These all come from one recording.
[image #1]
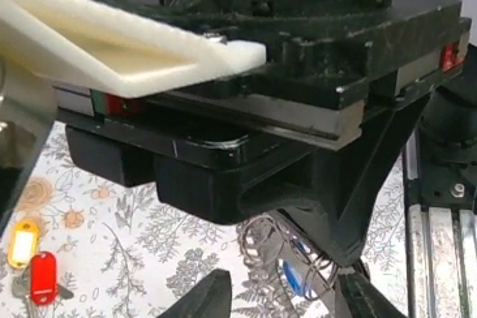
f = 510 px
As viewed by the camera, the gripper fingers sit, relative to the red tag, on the right.
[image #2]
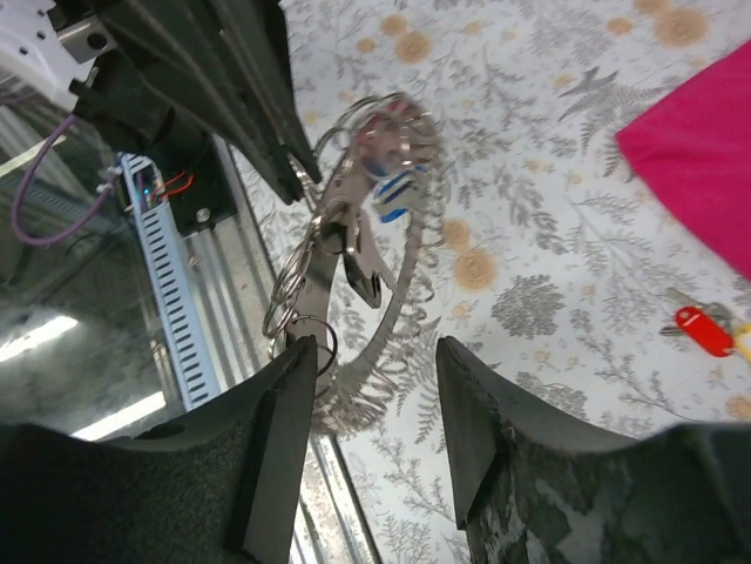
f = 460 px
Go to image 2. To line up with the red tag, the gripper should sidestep right.
